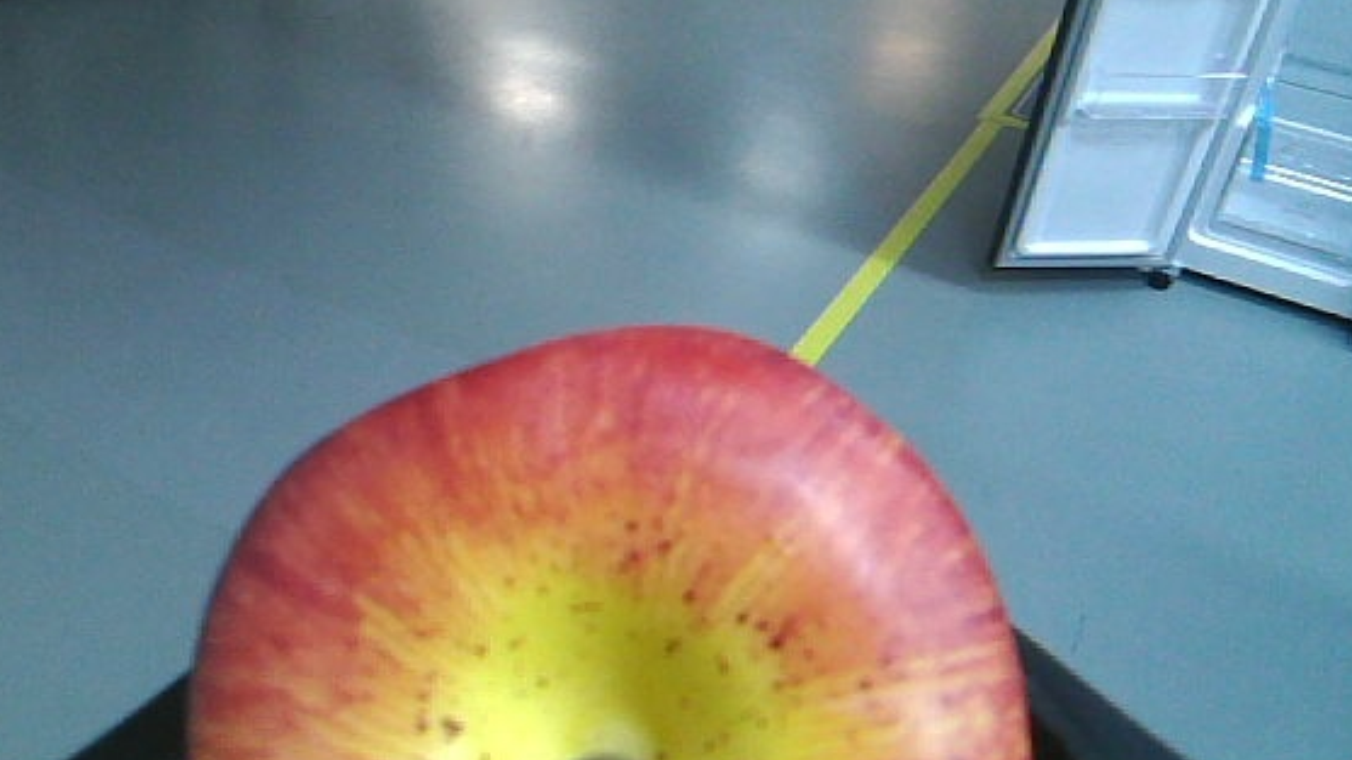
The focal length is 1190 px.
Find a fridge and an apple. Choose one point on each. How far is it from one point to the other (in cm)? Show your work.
Fridge: at (1222, 132), depth ≈ 224.1 cm
Apple: at (608, 685), depth ≈ 8.8 cm
Difference across the image ≈ 121.1 cm
Depth difference = 224.1 − 8.8 = 215.3 cm
Distance = √(difference across the image² + depth difference²) = √(121.1² + 215.3²) = 247.0 cm
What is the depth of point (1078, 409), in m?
2.112
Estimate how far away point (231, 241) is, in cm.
235.4
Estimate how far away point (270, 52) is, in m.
3.066
